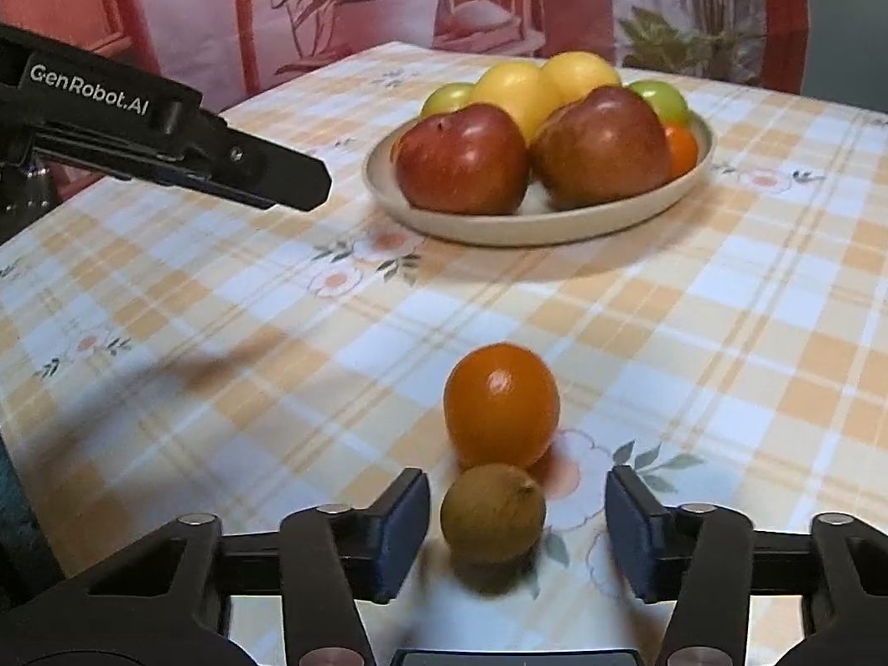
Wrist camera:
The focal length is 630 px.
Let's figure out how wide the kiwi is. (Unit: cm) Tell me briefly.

Roughly 2.5 centimetres.

